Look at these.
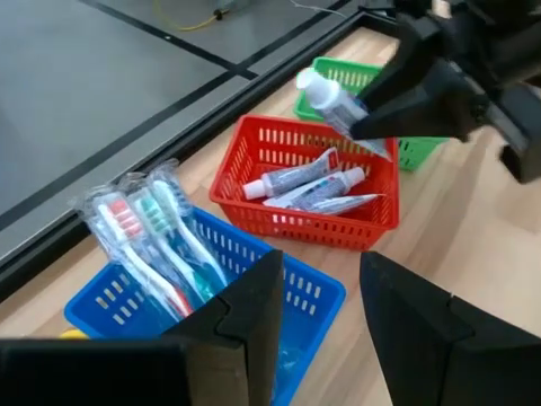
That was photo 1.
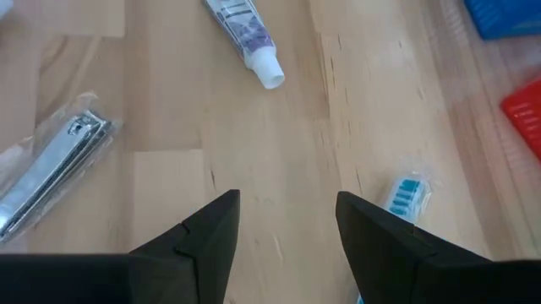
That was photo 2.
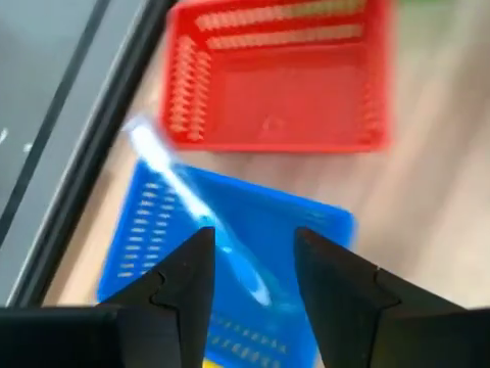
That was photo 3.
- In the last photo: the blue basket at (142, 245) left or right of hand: Left.
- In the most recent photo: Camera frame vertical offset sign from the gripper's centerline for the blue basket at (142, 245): Down.
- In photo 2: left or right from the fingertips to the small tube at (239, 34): Left.
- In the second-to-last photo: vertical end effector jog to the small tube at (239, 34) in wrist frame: Up: 66mm.
